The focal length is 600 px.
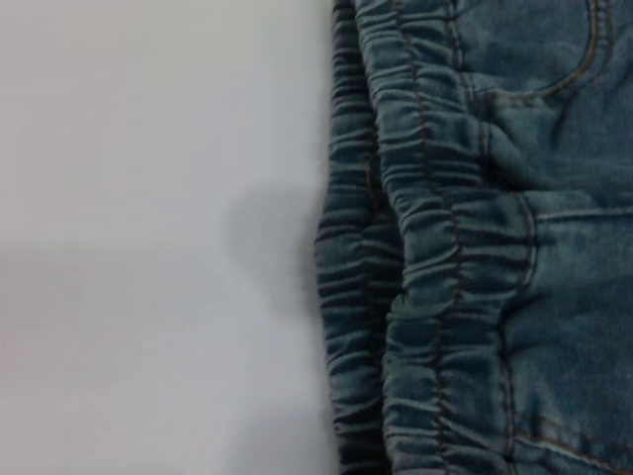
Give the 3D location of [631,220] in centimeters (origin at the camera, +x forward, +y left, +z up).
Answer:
(21.8, -11.5, 0.7)

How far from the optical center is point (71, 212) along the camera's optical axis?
23.3 centimetres

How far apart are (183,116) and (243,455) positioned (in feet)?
0.443

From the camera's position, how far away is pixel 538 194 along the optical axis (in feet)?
0.720

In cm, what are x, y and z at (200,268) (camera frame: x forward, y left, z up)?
(22.7, 4.1, -1.1)

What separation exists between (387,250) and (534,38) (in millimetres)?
125

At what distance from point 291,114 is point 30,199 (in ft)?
0.354

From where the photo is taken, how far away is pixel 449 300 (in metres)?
0.205

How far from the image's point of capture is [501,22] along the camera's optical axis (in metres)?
0.265

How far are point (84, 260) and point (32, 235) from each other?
0.075 feet

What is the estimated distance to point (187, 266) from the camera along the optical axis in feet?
0.744

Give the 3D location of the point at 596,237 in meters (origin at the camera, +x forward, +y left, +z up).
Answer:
(0.215, -0.101, 0.001)

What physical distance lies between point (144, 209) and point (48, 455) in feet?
0.303

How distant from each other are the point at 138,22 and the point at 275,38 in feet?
0.196

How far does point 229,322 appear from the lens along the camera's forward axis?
22.0cm

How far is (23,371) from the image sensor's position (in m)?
0.211

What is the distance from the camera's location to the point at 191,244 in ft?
0.754

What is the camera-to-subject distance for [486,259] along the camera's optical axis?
0.681 ft
